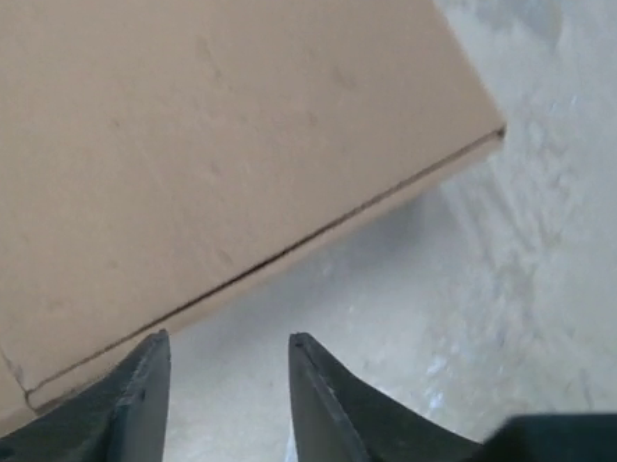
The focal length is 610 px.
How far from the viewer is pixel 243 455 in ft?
0.790

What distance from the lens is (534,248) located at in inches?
11.44

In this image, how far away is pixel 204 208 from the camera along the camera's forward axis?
18.6 centimetres

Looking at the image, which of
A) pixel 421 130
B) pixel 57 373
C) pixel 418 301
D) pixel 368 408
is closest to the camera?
pixel 368 408

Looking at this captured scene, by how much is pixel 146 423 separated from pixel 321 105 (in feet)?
0.450

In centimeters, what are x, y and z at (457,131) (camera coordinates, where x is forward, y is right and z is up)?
(21.6, 5.1, 3.5)

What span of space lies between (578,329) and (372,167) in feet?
0.488

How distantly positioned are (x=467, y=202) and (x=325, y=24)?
116 millimetres

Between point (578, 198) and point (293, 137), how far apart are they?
6.62 inches

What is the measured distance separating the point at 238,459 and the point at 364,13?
0.176 metres

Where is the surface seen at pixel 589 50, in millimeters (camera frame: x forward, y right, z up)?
(315, 138, 90)

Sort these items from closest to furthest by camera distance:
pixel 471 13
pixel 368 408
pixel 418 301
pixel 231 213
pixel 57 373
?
pixel 368 408 → pixel 57 373 → pixel 231 213 → pixel 418 301 → pixel 471 13

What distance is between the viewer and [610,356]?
29.4 cm

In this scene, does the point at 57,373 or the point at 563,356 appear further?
the point at 563,356

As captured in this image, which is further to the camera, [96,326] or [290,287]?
[290,287]

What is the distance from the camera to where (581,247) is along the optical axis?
298mm

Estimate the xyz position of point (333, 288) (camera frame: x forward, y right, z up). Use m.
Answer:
(0.261, 0.010, -0.024)

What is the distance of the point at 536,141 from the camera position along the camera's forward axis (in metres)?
0.299

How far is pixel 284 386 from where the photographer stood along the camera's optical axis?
0.818 ft

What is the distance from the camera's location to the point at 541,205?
0.967ft

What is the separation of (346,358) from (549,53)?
0.591ft

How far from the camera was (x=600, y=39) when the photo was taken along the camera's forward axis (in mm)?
318

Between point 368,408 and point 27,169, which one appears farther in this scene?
point 27,169
